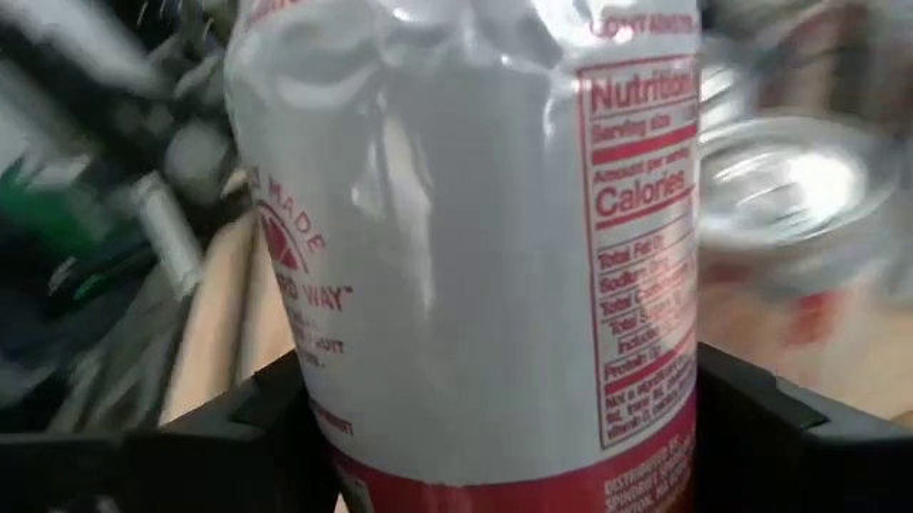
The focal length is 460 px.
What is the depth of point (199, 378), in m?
0.45
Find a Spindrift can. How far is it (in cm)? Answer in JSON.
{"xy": [467, 130], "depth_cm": 5.1}
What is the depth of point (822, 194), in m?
0.12
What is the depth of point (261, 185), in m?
0.06
